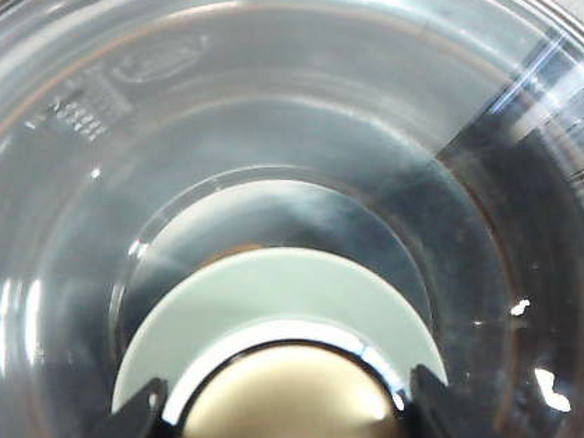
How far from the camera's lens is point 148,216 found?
10.14 inches

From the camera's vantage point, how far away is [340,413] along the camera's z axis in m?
0.087

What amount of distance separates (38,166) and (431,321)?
0.164 m

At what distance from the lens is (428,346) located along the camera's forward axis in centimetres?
14.5

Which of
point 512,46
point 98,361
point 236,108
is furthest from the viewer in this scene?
point 98,361

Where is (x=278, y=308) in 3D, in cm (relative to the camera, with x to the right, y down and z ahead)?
(-0.2, 1.5, 10.7)

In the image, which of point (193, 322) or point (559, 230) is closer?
point (193, 322)

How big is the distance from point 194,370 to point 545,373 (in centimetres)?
17.0

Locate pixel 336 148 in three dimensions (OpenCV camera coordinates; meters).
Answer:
(0.018, -0.028, 0.256)

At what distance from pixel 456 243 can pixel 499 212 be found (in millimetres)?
26

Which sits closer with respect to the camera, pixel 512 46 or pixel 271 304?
pixel 271 304

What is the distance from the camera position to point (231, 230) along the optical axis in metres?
0.268

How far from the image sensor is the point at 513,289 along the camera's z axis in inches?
9.50

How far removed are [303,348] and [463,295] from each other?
181mm

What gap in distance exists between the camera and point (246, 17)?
0.179 m

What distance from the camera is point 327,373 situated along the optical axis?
0.089m

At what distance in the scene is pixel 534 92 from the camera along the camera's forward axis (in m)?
0.179

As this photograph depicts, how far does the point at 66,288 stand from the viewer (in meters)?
0.241

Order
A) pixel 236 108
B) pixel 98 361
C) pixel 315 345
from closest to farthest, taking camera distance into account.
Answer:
1. pixel 315 345
2. pixel 236 108
3. pixel 98 361

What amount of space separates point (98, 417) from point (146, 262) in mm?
64

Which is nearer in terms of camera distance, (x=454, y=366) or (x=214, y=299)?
(x=214, y=299)

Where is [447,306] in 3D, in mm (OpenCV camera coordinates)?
(65, 36, 262)
